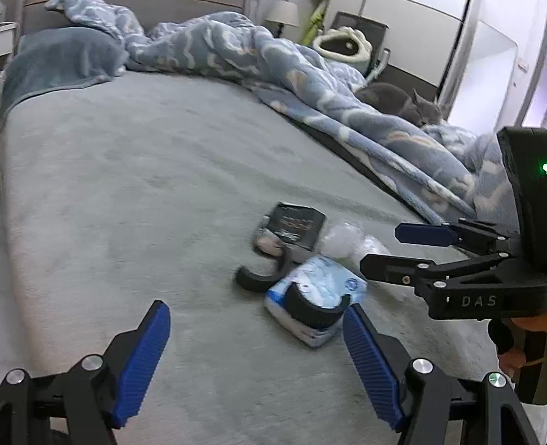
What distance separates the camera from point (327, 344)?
0.20 m

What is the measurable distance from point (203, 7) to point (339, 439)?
2.01 m

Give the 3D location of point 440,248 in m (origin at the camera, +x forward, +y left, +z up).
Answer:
(0.350, -0.233, -0.034)

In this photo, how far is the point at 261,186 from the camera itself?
35.5 cm

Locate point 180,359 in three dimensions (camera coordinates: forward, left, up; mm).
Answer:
(167, 60, -90)

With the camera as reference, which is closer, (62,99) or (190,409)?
(190,409)

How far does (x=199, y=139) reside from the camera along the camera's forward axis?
0.43 m

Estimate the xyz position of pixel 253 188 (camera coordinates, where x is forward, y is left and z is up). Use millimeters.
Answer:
(347, 24, 41)

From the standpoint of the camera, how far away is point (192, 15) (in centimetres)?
137.3

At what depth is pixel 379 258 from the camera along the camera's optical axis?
18.7cm

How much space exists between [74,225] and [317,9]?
2852mm

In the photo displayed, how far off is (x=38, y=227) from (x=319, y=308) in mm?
282

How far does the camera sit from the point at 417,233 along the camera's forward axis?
235 millimetres

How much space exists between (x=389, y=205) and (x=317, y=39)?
1843 millimetres

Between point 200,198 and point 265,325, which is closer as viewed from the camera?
point 265,325

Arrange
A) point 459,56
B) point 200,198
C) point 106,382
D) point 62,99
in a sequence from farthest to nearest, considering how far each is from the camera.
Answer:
point 459,56, point 62,99, point 200,198, point 106,382

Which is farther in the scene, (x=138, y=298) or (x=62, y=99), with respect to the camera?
(x=62, y=99)

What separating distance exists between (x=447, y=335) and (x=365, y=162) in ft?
1.07

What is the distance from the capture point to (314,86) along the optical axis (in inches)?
22.86

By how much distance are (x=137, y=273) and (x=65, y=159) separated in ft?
0.78

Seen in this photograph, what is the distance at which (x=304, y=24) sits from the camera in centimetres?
222.3

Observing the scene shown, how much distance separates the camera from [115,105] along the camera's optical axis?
48.8cm

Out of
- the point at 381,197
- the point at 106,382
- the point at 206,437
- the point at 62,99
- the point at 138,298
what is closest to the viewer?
the point at 106,382
